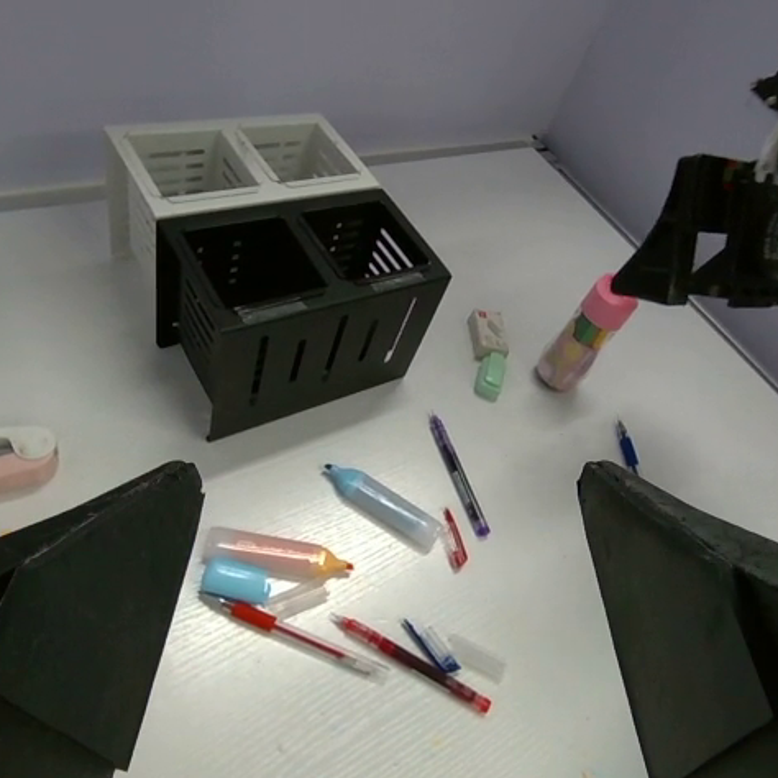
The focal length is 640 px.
To reach the pink stapler, the hand has to go left.
Along where the gripper points, the separation between its tips and the pink stapler is 15.2 centimetres.
With respect to the fingers, the light blue cap near <235, 581> is located on the left.
For the fingertips to be even with the light blue cap near <235, 581>, the arm must advance 9.3 centimetres.
